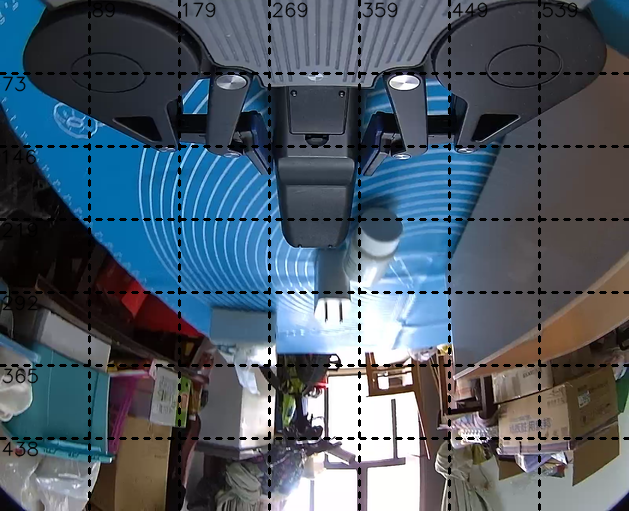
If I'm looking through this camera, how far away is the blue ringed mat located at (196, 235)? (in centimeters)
25.0 cm.
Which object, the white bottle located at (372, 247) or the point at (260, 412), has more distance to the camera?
The point at (260, 412).
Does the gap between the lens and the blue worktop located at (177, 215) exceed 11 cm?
Yes.
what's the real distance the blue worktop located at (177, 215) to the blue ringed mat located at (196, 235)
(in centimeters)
2.9 cm.
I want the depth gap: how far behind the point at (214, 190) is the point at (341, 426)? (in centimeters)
242.1 cm.
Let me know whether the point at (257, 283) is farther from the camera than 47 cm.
No.
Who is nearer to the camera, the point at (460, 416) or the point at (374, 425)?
The point at (460, 416).
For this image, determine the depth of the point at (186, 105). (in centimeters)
14.2 cm.
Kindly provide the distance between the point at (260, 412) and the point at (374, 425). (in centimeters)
171.0 cm.
